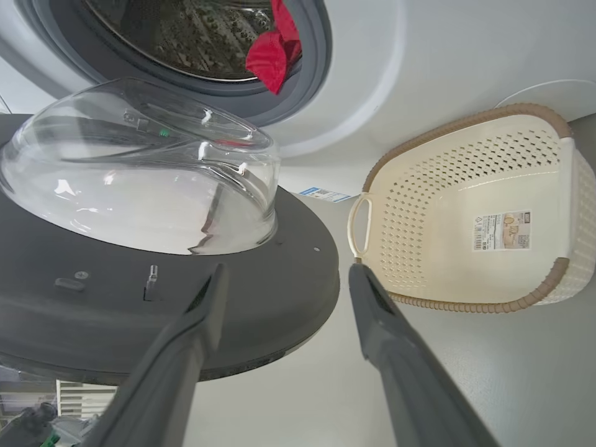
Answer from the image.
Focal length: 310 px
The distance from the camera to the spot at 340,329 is 0.731m.
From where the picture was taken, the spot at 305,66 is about 0.365m away.
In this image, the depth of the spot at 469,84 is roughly 0.349m.
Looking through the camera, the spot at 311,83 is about 0.394m away.
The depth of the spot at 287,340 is 0.225m.
